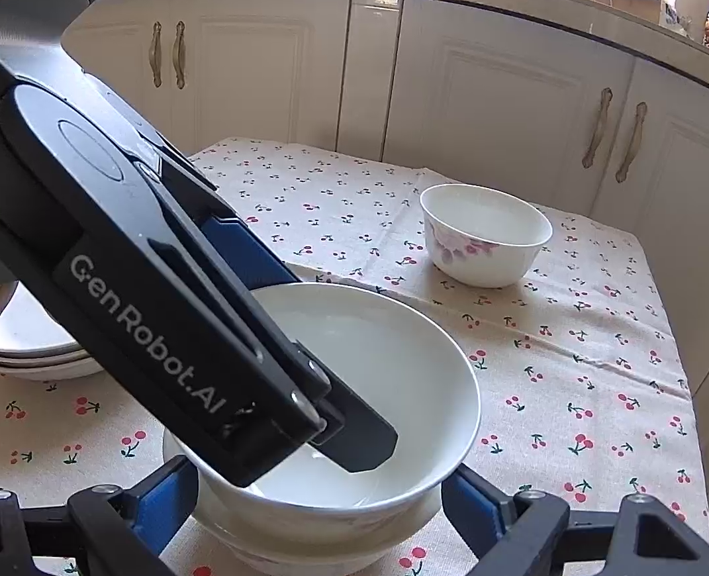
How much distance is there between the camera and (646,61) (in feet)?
2.014

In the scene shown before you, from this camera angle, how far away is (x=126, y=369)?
70mm

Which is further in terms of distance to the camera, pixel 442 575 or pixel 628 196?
pixel 628 196

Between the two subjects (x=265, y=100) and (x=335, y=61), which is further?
(x=265, y=100)

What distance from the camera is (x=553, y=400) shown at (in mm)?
286

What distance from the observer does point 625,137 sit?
69.1 centimetres

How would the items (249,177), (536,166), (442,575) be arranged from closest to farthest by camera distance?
(442,575)
(249,177)
(536,166)

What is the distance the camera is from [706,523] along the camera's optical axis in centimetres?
20.8

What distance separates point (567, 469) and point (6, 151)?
27.3 centimetres

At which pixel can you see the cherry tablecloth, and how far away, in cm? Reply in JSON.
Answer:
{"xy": [603, 375], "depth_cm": 31.1}

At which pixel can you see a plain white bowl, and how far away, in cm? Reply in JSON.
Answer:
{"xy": [391, 361], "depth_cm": 18.7}

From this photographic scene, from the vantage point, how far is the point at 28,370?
214 mm

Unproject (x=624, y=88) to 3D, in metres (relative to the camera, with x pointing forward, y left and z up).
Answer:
(0.657, -0.430, 0.330)

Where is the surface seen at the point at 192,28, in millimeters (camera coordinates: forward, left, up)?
(831, 300, 515)

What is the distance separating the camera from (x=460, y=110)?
0.773 m

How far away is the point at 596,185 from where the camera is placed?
752mm

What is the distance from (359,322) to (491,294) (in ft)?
0.716

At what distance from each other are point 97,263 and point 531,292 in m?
0.376

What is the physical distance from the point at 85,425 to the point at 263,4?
798mm

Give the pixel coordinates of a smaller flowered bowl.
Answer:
[484, 236]
